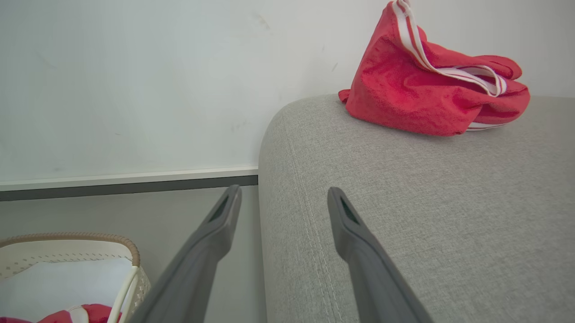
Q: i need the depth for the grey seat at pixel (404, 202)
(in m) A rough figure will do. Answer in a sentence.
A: Along the camera's viewing axis, the grey seat at pixel (404, 202) is 0.19 m out.
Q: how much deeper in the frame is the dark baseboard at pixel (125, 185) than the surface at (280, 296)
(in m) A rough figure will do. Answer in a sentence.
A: Along the optical axis, the dark baseboard at pixel (125, 185) is offset behind the surface at (280, 296) by 0.42 m.
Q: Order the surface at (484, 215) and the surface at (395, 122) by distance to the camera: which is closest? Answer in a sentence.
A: The nearer to the camera, of the surface at (484, 215) and the surface at (395, 122), is the surface at (484, 215).
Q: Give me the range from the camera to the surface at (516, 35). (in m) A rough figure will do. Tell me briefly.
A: The surface at (516, 35) sits 0.48 m from the camera.
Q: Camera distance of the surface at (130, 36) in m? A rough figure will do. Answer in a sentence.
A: As far as I can tell, the surface at (130, 36) is 0.39 m from the camera.
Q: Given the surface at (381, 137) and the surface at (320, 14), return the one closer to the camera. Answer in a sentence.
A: Of the surface at (381, 137) and the surface at (320, 14), nearest the camera position is the surface at (381, 137).
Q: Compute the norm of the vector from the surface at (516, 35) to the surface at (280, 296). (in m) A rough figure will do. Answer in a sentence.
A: Between the surface at (516, 35) and the surface at (280, 296), the distance is 0.78 m.
